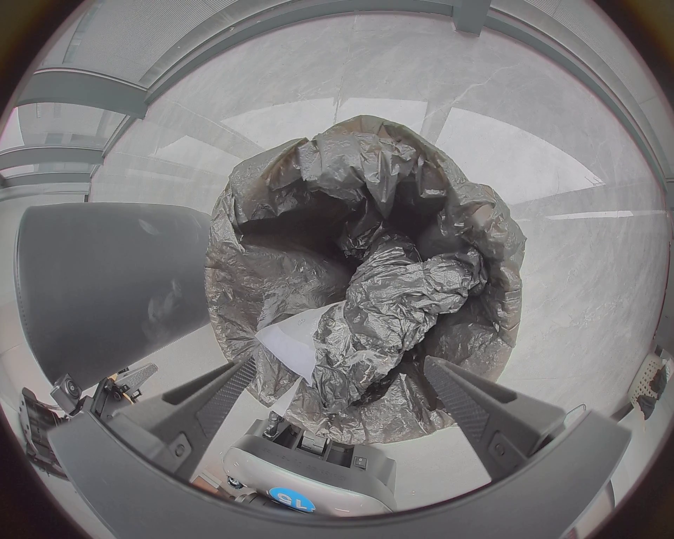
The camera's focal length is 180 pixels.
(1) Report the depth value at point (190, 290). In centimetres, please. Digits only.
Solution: 29.4
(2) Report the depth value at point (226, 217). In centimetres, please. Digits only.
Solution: 10.4
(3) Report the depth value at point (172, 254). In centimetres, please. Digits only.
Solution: 26.0
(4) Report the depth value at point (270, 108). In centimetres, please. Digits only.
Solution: 32.9
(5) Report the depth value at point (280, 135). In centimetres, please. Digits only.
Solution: 33.6
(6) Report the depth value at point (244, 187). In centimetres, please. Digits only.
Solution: 9.1
